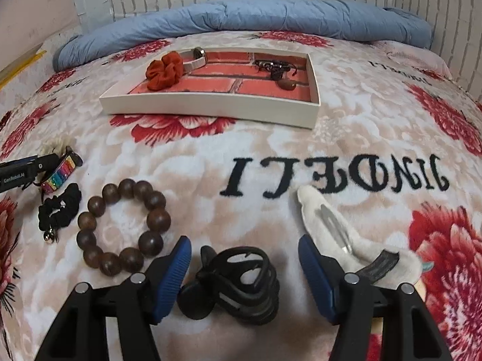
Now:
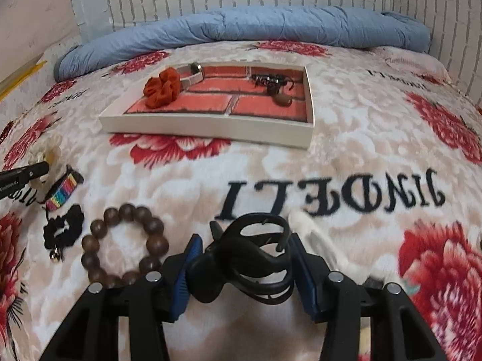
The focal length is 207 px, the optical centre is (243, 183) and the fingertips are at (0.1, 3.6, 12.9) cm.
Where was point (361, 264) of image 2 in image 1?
[373, 240]
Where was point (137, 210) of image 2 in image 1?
[138, 185]
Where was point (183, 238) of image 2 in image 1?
[186, 214]
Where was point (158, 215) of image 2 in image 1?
[160, 190]
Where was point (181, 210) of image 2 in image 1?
[184, 186]
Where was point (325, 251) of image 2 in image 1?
[336, 225]
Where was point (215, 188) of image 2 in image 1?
[220, 164]
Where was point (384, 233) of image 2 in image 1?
[393, 212]
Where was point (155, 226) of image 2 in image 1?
[157, 201]
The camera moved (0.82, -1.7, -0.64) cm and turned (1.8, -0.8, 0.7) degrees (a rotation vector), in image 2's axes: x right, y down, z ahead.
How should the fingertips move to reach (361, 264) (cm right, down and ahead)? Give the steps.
In image 1: (373, 240)
Lens distortion: too large to triangulate
Depth ≈ 13.9 cm
Right of the camera ≈ 9.6 cm
Down from the camera ≈ 6.6 cm
Offset = (right, down, depth) - fingertips = (9.6, 6.6, 13.9) - (0.1, 3.6, 12.9) = (9.5, 3.0, 1.0) cm
Between the fingers? no
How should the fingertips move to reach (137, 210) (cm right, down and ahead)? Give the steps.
In image 1: (138, 185)
Lens distortion: too large to triangulate
Depth ≈ 17.4 cm
Right of the camera ≈ -9.9 cm
Down from the camera ≈ 2.5 cm
Offset = (right, down, depth) - fingertips = (-9.9, 2.5, 17.4) - (0.1, 3.6, 12.9) = (-10.0, -1.1, 4.5) cm
Between the fingers? no
